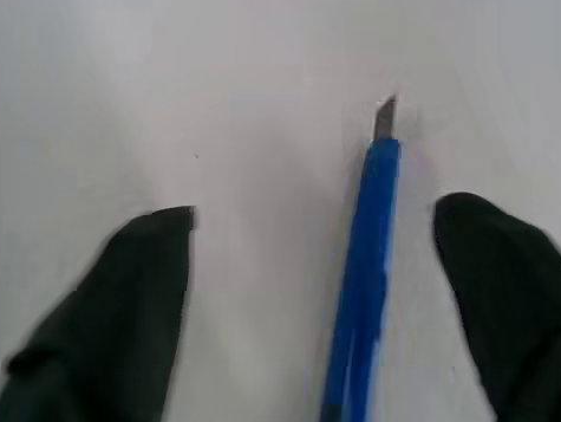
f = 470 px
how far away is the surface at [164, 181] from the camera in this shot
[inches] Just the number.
5.9
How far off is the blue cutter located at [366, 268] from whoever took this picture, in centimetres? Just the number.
12.7
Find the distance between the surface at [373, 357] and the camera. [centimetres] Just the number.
12.0
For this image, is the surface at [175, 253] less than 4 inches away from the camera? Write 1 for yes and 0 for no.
1
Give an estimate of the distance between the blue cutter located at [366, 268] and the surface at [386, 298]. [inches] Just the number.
0.5
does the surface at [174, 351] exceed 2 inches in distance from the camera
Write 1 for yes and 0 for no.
1
